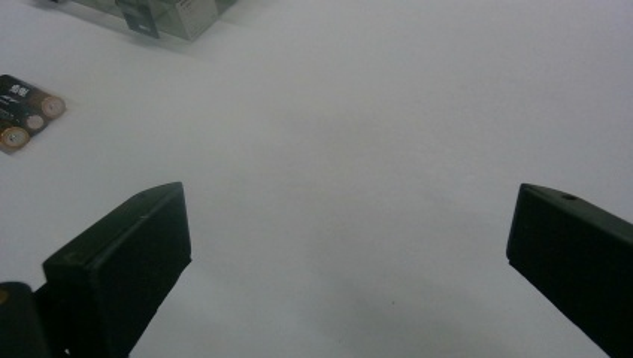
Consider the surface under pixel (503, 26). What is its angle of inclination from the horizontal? 0°
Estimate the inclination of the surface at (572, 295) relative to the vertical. 7°
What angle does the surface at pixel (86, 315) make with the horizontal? 46°
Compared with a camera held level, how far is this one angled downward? 59°
